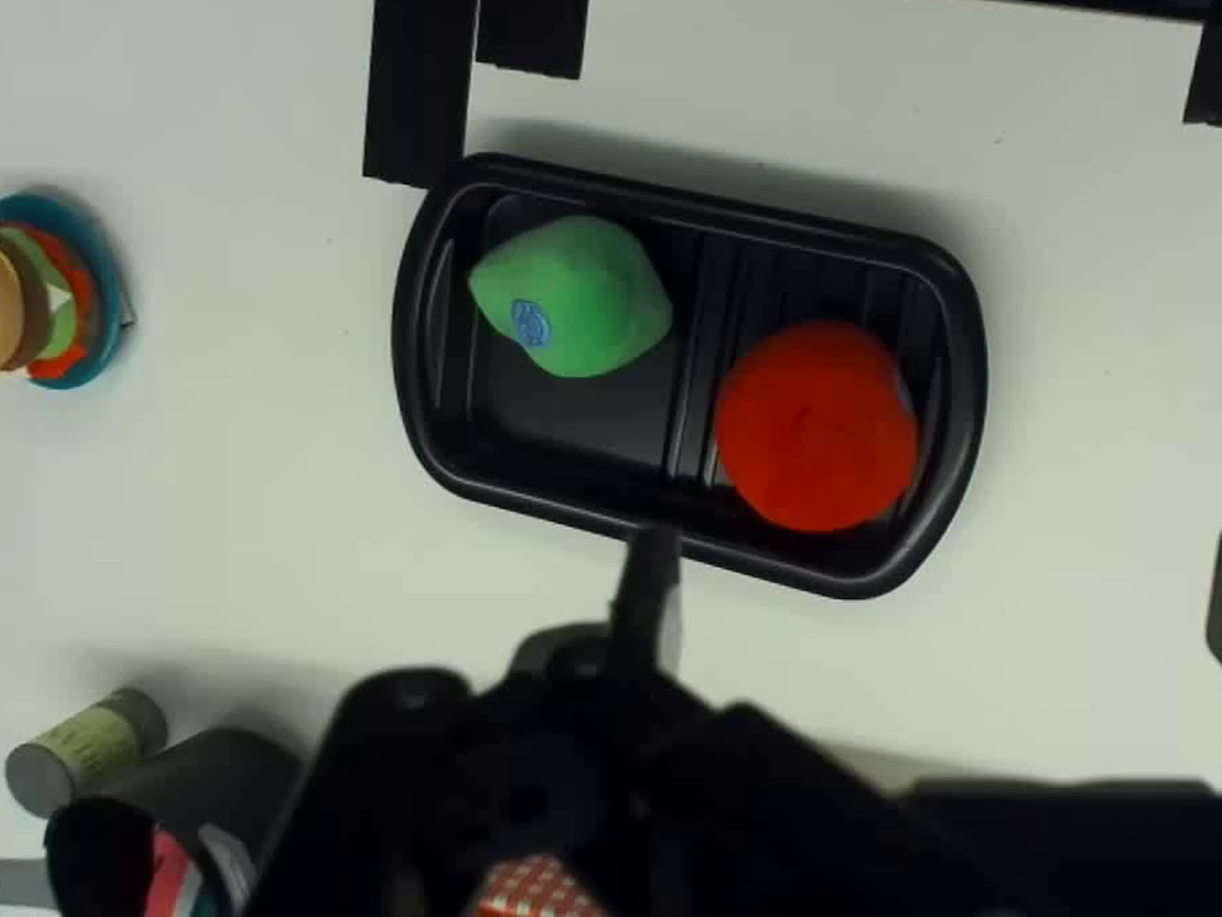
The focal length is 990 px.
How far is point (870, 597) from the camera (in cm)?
41.7
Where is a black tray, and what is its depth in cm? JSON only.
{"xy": [829, 579], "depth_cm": 41.5}
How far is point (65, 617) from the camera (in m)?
0.560
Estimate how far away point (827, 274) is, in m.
0.403
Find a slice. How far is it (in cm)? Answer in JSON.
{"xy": [164, 874], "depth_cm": 47.5}
